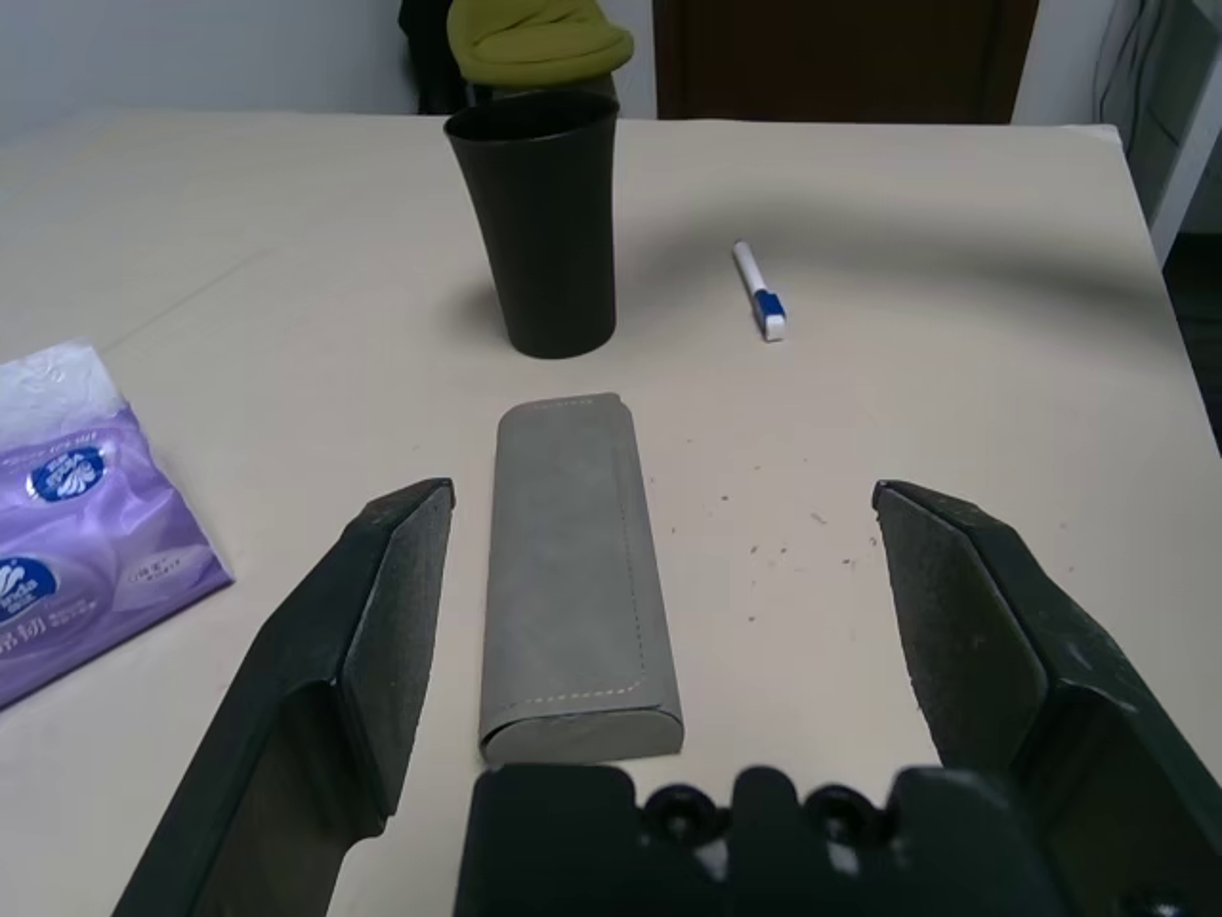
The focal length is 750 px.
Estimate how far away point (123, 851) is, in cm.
21.5
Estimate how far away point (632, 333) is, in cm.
41.2
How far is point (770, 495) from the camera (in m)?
0.30
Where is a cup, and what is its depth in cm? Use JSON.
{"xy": [537, 151], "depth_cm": 31.7}
